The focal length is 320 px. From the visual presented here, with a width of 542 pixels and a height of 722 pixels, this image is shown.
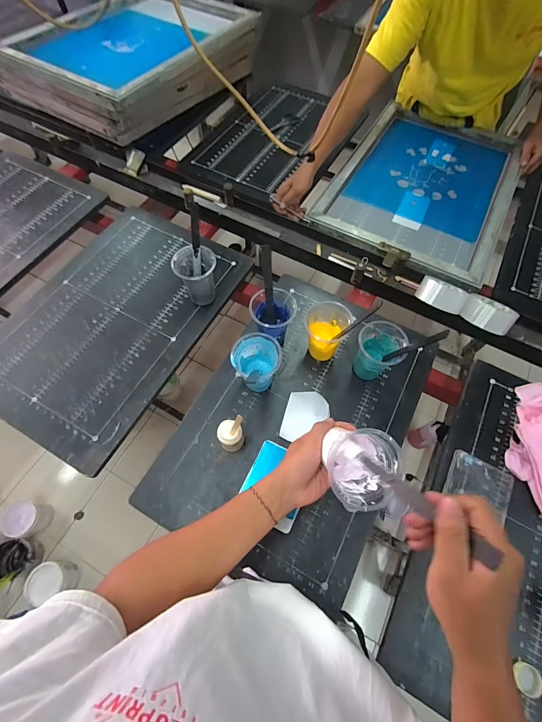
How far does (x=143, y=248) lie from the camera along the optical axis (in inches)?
32.04

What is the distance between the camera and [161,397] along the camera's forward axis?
56.24 inches

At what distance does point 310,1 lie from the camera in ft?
4.812

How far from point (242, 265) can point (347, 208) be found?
354 mm

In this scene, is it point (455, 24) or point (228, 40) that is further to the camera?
point (228, 40)

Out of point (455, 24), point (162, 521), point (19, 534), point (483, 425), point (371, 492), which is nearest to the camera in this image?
point (371, 492)

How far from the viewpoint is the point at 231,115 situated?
3.466ft

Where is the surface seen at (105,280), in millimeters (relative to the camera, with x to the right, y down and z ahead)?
(-399, -195, 776)

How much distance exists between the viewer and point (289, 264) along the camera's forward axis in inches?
66.75

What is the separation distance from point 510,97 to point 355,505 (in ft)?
7.789

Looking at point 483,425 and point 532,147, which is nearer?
point 483,425

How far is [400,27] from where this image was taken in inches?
29.91

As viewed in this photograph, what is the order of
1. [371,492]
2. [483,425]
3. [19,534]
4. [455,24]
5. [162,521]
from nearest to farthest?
[371,492]
[162,521]
[483,425]
[455,24]
[19,534]

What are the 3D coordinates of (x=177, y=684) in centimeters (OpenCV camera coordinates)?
(-6.5, 22.4, 22.5)

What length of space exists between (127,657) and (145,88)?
1086mm

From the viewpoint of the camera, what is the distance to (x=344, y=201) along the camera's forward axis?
0.905 meters

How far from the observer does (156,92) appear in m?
0.842

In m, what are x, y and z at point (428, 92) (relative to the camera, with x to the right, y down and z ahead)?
(0.455, -0.778, 0.935)

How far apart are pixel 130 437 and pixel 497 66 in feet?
5.630

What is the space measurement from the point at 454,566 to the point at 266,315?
50.8cm

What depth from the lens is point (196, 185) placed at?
94.2 centimetres

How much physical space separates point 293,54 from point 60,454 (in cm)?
246.9
